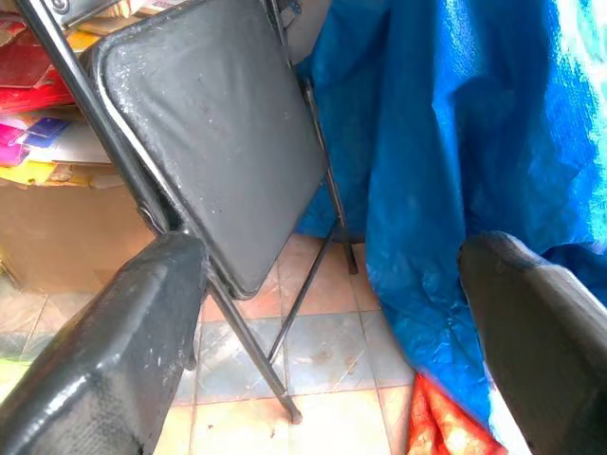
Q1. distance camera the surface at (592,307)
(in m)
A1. 0.065

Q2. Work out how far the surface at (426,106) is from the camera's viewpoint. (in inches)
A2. 22.8

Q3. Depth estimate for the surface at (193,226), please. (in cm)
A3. 47.9

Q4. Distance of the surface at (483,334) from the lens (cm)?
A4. 9.4

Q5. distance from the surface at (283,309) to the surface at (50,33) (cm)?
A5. 69.6

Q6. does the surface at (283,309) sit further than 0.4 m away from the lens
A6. Yes.

